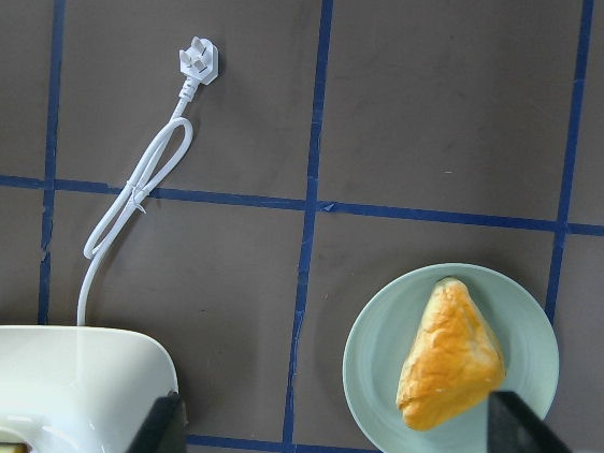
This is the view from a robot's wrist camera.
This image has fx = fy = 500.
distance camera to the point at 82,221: 47 centimeters.
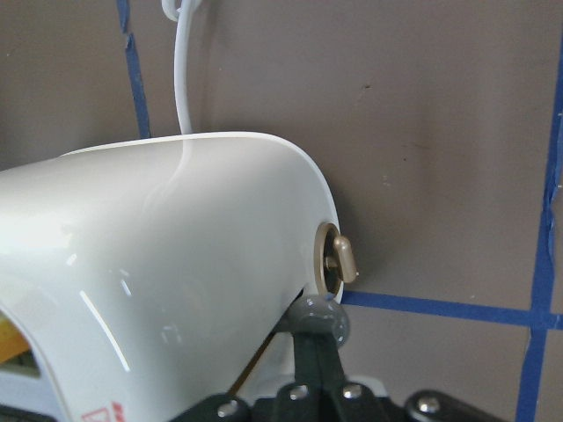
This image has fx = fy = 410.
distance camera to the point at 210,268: 14 centimeters.
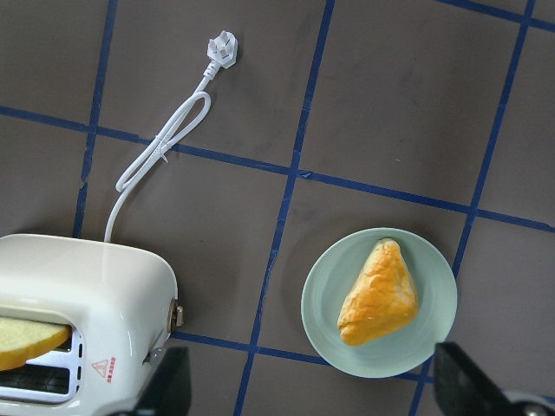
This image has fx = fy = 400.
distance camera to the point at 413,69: 49 centimeters.
